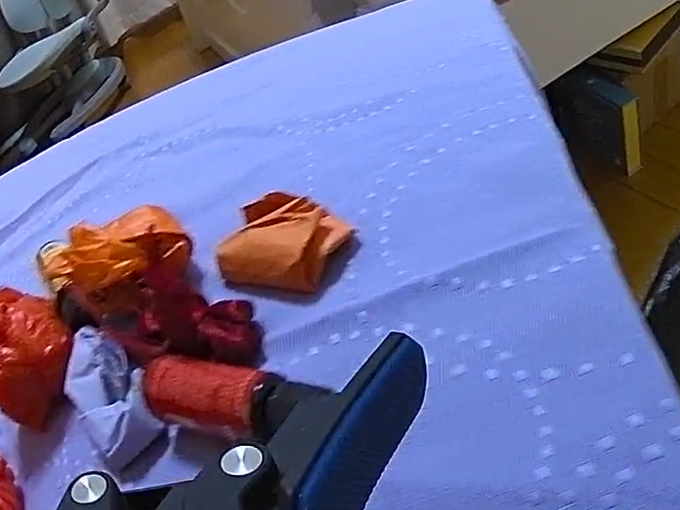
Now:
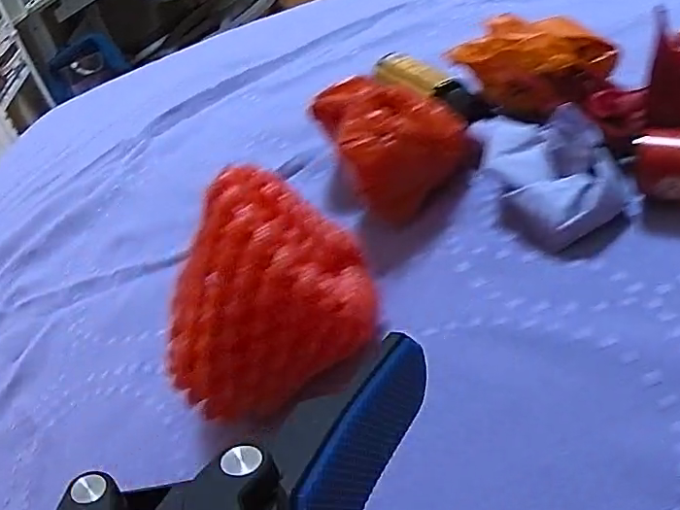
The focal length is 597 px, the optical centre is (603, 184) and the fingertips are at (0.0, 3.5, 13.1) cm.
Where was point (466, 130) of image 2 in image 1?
[70, 341]
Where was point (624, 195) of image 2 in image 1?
[150, 423]
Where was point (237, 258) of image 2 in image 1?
out of view
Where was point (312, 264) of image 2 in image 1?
out of view
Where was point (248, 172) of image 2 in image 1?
out of view
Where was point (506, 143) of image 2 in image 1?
[77, 366]
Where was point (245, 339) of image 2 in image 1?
out of view
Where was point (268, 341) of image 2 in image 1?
out of view
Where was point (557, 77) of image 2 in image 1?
[124, 284]
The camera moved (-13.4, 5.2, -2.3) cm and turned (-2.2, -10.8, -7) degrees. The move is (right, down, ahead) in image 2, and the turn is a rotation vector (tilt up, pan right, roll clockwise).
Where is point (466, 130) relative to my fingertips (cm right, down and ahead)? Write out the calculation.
Match in image 1: (70, 341)
Lens distortion: too large to triangulate
Estimated depth ≈ 22.1 cm
Right of the camera = (x - centre x) * depth / focal length = (466 - 603) * 22.1 / 597 = -5.1 cm
Down from the camera = (y - centre y) * depth / focal length = (130 - 184) * 22.1 / 597 = -2.0 cm
Offset = (right, down, depth) - fingertips = (-5.1, -2.0, 22.1) - (0.0, 3.5, 13.1) = (-5.1, -5.5, 9.0) cm
Between the fingers? no
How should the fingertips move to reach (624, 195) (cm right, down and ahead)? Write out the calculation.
Match in image 1: (150, 423)
Lens distortion: too large to triangulate
Estimated depth ≈ 19.5 cm
Right of the camera = (x - centre x) * depth / focal length = (624 - 603) * 19.5 / 597 = 0.7 cm
Down from the camera = (y - centre y) * depth / focal length = (195 - 184) * 19.5 / 597 = 0.4 cm
Offset = (right, down, depth) - fingertips = (0.7, 0.4, 19.5) - (0.0, 3.5, 13.1) = (0.7, -3.1, 6.4) cm
Between the fingers? no
